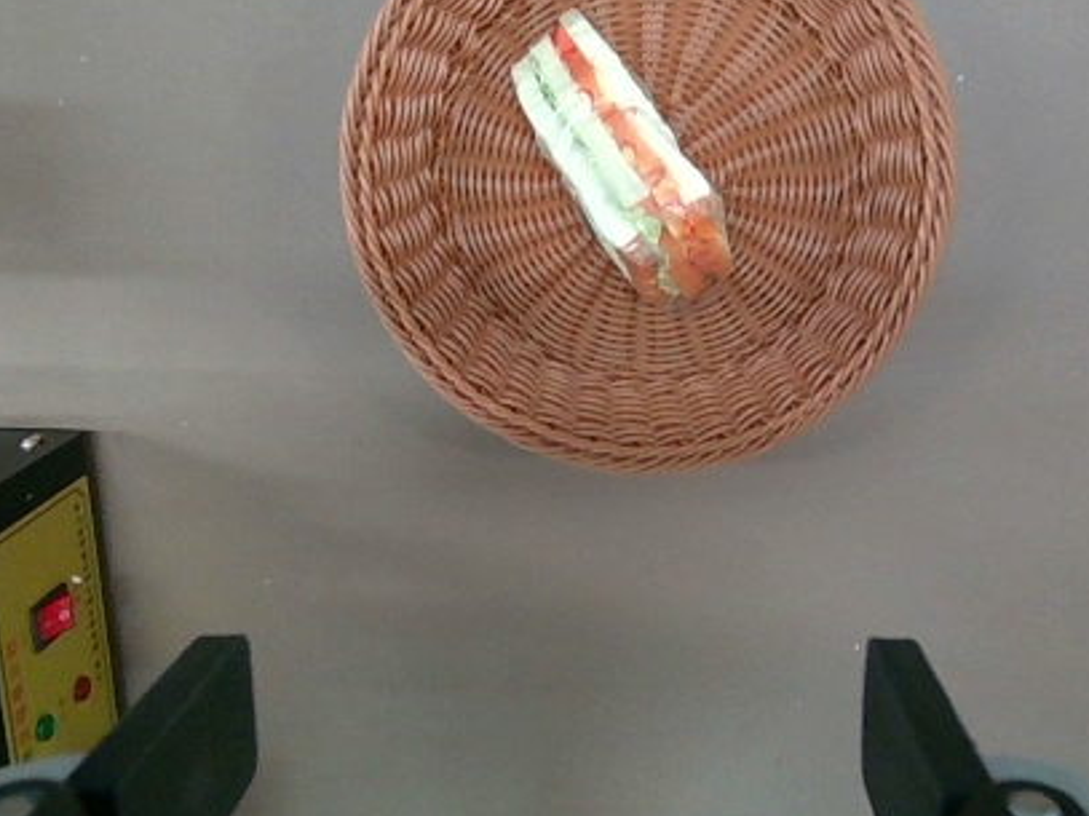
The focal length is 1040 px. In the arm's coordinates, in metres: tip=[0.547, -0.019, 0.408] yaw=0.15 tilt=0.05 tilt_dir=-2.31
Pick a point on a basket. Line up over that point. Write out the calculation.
Basket: at (854, 311)
Going straight down, the gripper lands at: (646, 270)
Offset right in the image ~ 0.107 m
Offset up in the image ~ -0.016 m
Image right, in the arm's axes = (cos(yaw), sin(yaw)) = (cos(0.15), sin(0.15)) = (0.989, 0.149)
Image up, in the arm's axes = (-sin(yaw), cos(yaw)) = (-0.149, 0.989)
Move = offset right * image right + offset up * image up = 0.107 * (0.989, 0.149) + (-0.016) * (-0.149, 0.989) = (0.108, 0.000) m
Goal = tip + move = (0.547, -0.019) + (0.108, 0.000) = (0.655, -0.019) m
Length of the move = sqrt(0.108**2 + 0.000**2) = 0.108 m
Lined up to begin with (within 0.02 m)? 0.108 >= 0.02, so no
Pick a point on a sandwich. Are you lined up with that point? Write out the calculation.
Sandwich: at (619, 153)
Going straight down, the gripper lands at: (646, 270)
Offset right in the image ~ -0.007 m
Offset up in the image ~ 0.067 m
Image right, in the arm's axes = (cos(yaw), sin(yaw)) = (cos(0.15), sin(0.15)) = (0.989, 0.149)
Image up, in the arm's axes = (-sin(yaw), cos(yaw)) = (-0.149, 0.989)
Move = offset right * image right + offset up * image up = -0.007 * (0.989, 0.149) + 0.067 * (-0.149, 0.989) = (-0.017, 0.065) m
Goal = tip + move = (0.547, -0.019) + (-0.017, 0.065) = (0.530, 0.046) m
Length of the move = sqrt((-0.017)**2 + 0.065**2) = 0.067 m
Lined up (within 0.02 m)? 0.067 >= 0.02, so no
